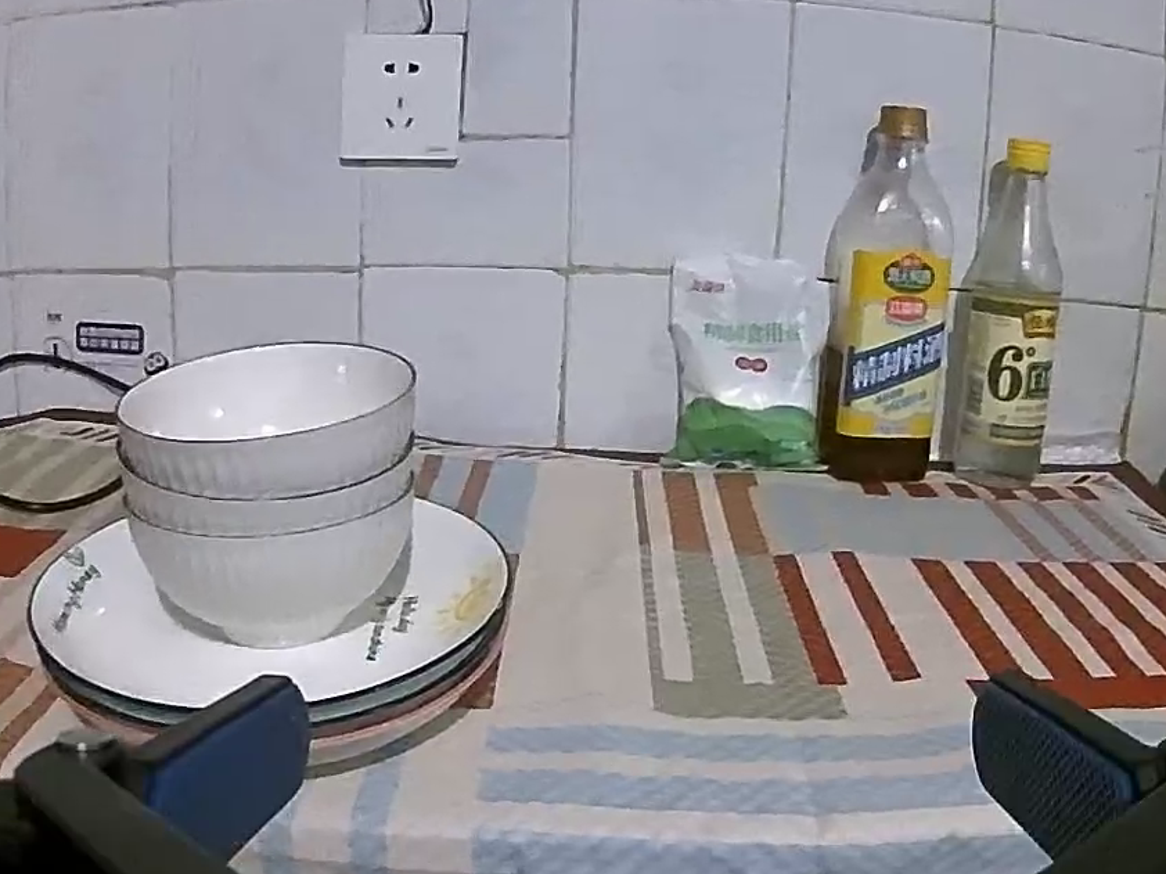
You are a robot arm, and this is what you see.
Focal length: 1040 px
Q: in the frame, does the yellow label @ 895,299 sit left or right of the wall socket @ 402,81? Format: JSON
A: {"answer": "right"}
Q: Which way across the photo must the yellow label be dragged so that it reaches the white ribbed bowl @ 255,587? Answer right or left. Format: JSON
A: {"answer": "left"}
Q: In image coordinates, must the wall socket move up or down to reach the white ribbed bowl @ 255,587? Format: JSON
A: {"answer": "down"}
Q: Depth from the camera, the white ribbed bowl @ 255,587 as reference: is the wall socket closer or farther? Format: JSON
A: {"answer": "farther"}
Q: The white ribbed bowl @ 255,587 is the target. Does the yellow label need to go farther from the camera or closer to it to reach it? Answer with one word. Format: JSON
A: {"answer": "closer"}
